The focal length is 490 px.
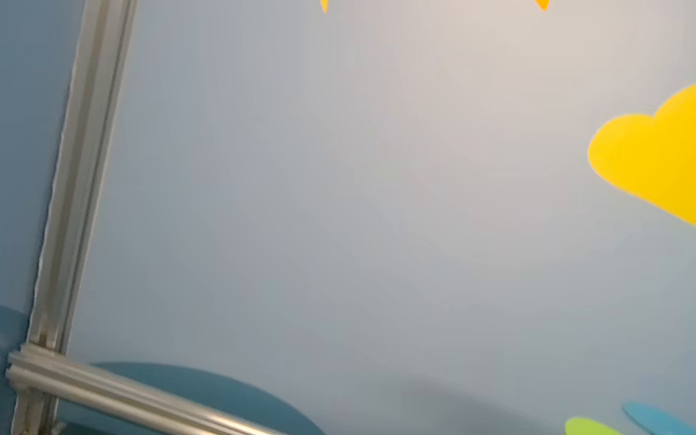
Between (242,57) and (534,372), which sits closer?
(242,57)

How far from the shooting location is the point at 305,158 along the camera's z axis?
52.3cm

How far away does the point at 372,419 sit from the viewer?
0.585 metres

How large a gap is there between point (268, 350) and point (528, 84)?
1.265 feet

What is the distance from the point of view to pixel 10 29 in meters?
0.430

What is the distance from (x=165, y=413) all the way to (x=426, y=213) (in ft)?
1.165

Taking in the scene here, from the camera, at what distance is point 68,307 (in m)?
0.553

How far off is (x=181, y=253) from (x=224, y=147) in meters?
0.118

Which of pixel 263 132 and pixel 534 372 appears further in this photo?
pixel 534 372

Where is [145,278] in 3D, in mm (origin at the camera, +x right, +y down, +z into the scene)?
(-224, 67, 553)

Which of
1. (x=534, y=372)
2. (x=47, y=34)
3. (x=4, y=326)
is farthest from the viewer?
(x=534, y=372)

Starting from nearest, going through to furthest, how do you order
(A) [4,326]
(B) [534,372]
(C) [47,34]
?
(C) [47,34] → (A) [4,326] → (B) [534,372]

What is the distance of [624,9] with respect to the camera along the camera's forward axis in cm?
49.3

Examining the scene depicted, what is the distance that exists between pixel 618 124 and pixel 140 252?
0.516 m

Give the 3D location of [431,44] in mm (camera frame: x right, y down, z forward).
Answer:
(81, -149, 502)

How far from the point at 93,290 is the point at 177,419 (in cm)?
16.3

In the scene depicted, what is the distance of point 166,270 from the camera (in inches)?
21.68

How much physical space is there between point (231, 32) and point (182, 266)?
227 millimetres

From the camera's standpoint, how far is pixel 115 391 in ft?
1.767

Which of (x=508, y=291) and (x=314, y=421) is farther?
(x=314, y=421)

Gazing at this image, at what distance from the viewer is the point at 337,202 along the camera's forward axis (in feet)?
1.745

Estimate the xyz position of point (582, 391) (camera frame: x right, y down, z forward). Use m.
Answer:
(0.288, 0.200, 0.574)

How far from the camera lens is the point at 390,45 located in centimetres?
50.2
